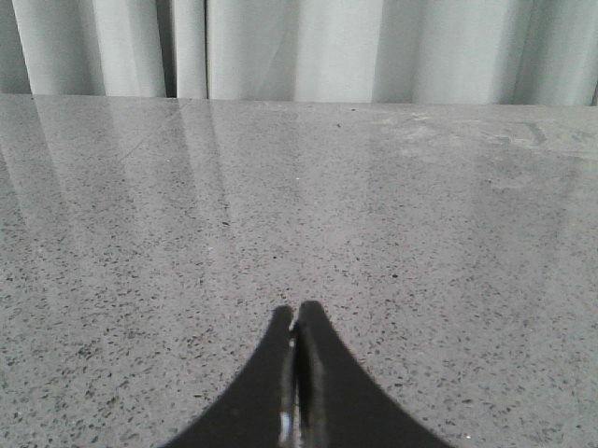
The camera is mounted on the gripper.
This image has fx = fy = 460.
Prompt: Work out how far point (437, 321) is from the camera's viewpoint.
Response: 0.238 m

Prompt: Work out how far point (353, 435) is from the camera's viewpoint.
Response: 0.063 m

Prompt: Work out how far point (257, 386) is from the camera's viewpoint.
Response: 0.076 m

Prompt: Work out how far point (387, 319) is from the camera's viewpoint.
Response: 0.239 m

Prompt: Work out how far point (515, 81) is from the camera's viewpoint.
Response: 0.651 m

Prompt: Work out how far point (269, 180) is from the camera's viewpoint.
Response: 0.400 m

